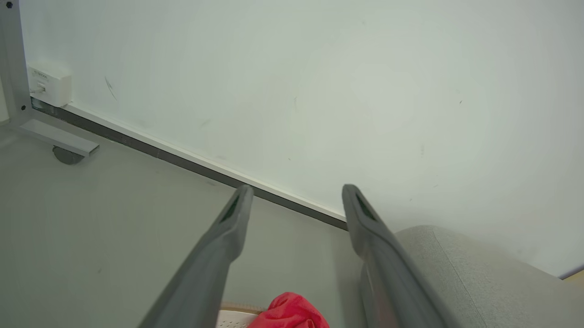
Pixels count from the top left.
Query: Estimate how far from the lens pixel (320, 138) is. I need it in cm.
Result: Approx. 68.4 centimetres
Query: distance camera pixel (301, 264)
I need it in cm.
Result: Approx. 70.5 centimetres
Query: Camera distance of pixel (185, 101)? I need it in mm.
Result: Approx. 618 millimetres
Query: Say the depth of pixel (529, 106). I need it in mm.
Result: Approx. 614 millimetres
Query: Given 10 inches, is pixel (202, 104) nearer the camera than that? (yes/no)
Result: No
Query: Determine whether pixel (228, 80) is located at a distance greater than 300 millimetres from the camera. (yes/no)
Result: Yes
